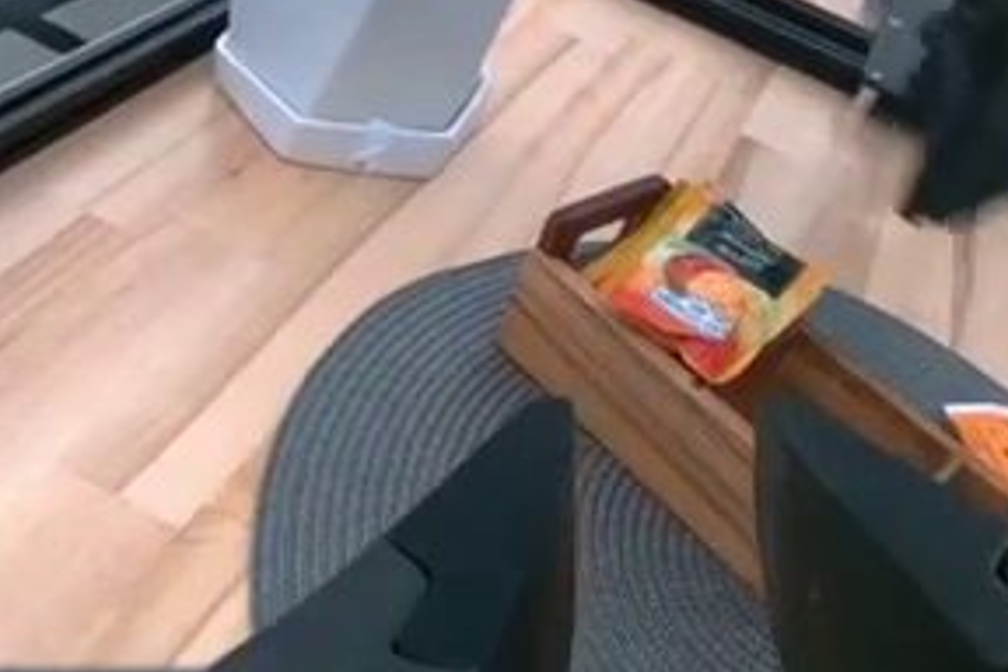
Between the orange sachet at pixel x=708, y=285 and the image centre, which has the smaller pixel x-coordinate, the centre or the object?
the centre

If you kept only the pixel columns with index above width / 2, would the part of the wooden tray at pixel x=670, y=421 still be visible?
yes

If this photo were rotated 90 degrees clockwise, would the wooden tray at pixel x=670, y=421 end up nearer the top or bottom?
bottom

